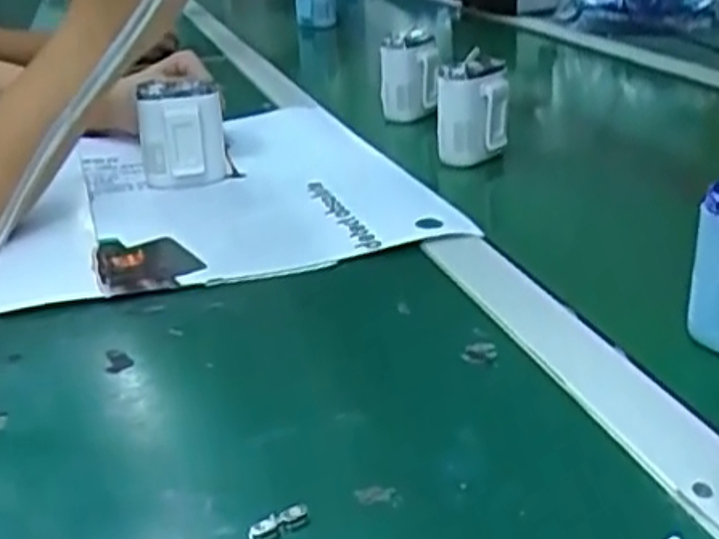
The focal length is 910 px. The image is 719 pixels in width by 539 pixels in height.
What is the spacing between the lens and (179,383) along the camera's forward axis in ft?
1.525

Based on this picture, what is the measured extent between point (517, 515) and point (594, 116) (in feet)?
3.612

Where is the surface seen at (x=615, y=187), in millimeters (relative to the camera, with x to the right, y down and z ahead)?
(400, -128, 1431)

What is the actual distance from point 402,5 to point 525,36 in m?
0.686

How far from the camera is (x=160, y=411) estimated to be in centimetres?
44.5

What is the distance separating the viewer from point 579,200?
4.820 ft

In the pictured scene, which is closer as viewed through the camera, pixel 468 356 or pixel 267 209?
pixel 468 356

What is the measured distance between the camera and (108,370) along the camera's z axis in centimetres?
47.7

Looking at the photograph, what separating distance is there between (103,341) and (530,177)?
1.021 meters

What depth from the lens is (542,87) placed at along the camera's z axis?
4.705ft

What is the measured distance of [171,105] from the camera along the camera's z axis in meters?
0.695

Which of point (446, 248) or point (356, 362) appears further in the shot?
point (446, 248)

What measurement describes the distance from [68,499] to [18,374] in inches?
4.86

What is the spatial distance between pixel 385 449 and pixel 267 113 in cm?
56.1

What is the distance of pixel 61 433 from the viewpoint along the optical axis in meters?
0.436

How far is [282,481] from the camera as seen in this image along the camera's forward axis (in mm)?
388

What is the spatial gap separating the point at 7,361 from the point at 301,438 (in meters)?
0.189

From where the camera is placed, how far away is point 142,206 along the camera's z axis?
747mm

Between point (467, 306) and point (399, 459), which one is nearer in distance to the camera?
point (399, 459)

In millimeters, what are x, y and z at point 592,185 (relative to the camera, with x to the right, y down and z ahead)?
(367, -132, 1441)

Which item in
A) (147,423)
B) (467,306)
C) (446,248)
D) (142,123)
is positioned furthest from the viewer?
(142,123)

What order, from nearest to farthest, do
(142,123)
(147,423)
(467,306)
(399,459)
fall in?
(399,459) → (147,423) → (467,306) → (142,123)

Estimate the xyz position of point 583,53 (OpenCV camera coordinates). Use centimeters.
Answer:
(32.3, -31.2, 132.0)
